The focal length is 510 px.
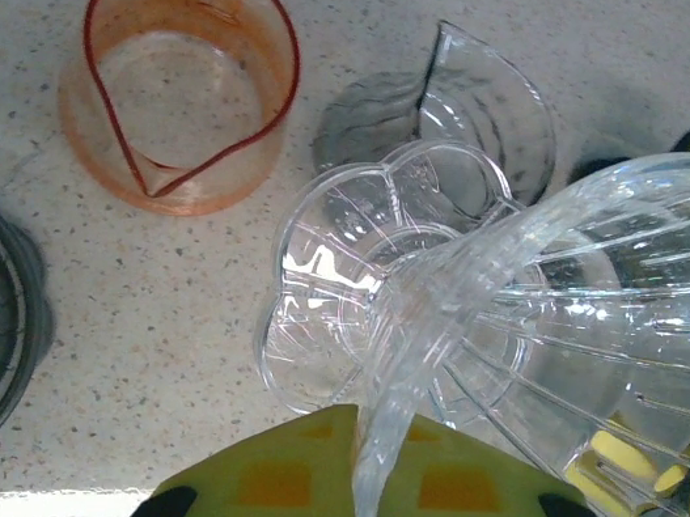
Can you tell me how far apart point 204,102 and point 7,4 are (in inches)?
3.71

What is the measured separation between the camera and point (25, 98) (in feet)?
0.77

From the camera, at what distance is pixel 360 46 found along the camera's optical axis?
0.986 feet

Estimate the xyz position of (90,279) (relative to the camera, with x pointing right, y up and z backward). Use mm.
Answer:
(-120, -10, -243)

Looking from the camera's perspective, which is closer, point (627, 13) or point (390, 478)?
point (390, 478)

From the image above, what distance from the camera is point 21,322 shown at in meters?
0.17

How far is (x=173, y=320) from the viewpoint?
0.26 metres

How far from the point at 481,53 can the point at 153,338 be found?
206 millimetres

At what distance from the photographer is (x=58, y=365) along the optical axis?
0.24 meters

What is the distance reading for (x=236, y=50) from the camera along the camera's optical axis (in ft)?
0.88

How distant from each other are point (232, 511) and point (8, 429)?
0.22 metres

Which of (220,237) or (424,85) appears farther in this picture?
(220,237)

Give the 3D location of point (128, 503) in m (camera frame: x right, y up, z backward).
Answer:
(-0.104, -0.118, -0.248)

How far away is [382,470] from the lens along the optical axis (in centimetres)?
6.8

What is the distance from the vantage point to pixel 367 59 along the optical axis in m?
0.30

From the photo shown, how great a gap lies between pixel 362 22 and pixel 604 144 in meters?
0.21

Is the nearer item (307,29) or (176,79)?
(176,79)

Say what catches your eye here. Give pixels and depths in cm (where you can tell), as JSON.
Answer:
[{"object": "dripper", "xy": [516, 330]}, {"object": "pitcher", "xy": [483, 107], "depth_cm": 26.3}]
